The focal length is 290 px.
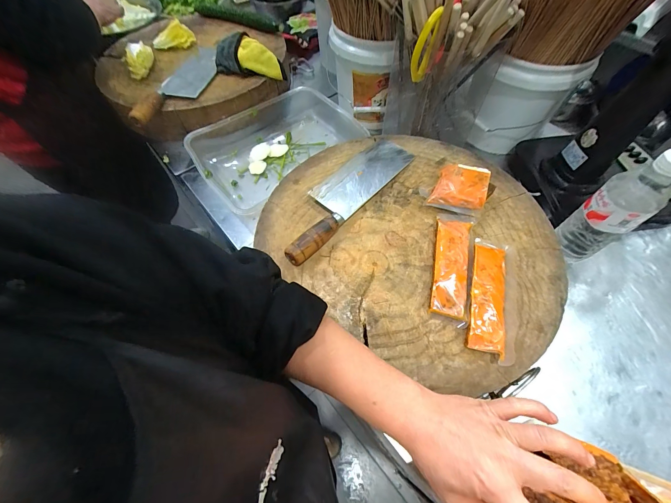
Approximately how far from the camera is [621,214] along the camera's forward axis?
401mm

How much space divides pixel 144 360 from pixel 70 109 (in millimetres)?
711

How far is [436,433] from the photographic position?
0.792 feet

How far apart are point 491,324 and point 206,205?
57.2cm

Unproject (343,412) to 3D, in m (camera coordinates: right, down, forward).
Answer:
(0.030, 0.615, 1.108)

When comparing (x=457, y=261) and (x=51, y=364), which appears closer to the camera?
(x=51, y=364)

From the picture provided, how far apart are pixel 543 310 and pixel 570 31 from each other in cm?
41.1

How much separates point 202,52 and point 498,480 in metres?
0.947

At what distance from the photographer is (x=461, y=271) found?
40.1 cm

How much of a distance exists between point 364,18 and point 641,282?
0.660m

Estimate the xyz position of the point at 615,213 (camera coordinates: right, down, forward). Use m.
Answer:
(0.391, -0.053, 0.405)

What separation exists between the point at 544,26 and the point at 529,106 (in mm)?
150

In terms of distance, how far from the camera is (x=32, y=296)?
0.135 metres

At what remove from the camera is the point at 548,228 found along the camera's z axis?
443mm

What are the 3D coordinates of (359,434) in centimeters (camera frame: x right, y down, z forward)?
(9.0, 68.5, 108.4)

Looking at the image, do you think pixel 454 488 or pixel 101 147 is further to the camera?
pixel 101 147

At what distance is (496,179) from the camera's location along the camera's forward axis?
49.3cm

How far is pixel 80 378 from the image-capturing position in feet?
0.451

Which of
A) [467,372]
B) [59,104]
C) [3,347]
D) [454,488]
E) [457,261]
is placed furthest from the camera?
[59,104]

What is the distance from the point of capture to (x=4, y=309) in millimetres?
128

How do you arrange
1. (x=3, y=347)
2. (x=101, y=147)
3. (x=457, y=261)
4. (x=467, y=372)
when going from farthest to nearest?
(x=101, y=147) > (x=457, y=261) > (x=467, y=372) > (x=3, y=347)

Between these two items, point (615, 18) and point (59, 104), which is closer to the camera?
point (615, 18)

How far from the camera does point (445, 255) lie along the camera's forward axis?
410mm
